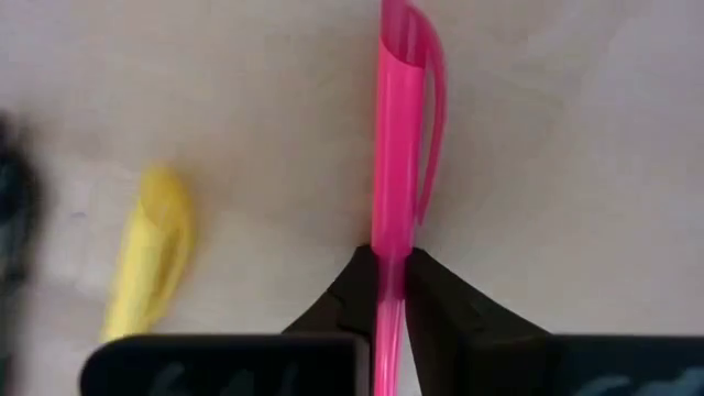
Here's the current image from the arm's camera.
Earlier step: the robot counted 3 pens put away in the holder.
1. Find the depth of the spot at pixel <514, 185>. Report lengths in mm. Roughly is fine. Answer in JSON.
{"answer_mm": 100}
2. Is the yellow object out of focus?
yes, it's blurry
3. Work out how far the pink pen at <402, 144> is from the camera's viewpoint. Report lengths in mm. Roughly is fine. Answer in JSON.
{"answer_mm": 91}
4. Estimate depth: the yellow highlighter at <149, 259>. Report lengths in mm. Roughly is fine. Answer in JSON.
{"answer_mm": 103}
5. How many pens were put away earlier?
3 pens
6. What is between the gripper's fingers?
a pink pen
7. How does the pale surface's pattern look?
faint, blurry mottling
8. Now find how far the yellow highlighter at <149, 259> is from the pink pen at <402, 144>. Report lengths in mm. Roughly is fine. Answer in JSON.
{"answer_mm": 79}
